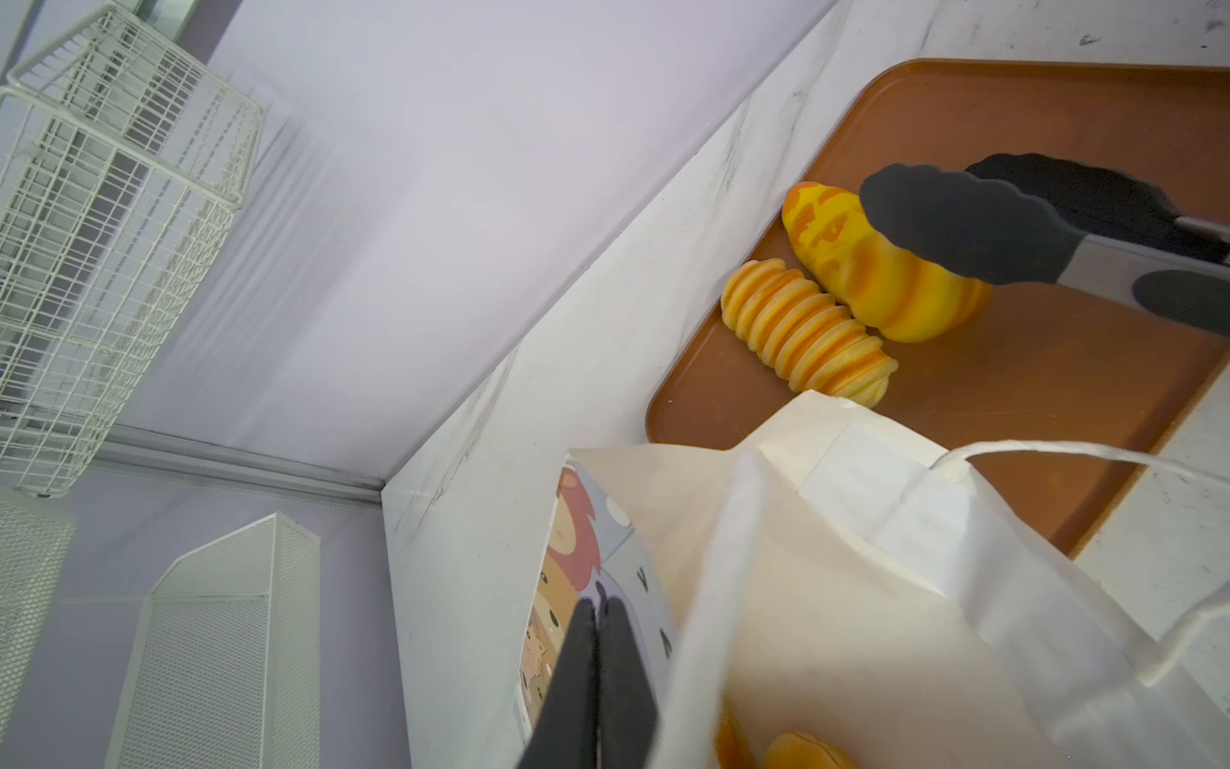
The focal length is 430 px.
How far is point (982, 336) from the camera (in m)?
0.285
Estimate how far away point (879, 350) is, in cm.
29.7
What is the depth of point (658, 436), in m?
0.401
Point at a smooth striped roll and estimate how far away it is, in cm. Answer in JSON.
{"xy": [872, 273], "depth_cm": 30.1}
